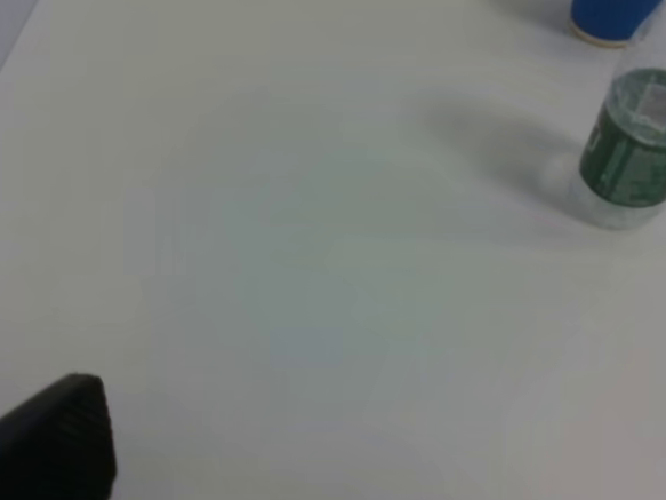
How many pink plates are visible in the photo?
There are no pink plates visible.
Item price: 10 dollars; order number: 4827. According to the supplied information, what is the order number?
Order number 4827
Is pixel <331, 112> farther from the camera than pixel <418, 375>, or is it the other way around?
pixel <331, 112>
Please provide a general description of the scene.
The photo shows a pale, mostly empty surface. A clear bottle with a green label stands at the right edge, and part of a blue object is visible at the upper right. A dark shape, possibly part of the gripper, appears in the lower left corner.
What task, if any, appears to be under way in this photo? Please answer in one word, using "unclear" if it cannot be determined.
Unclear
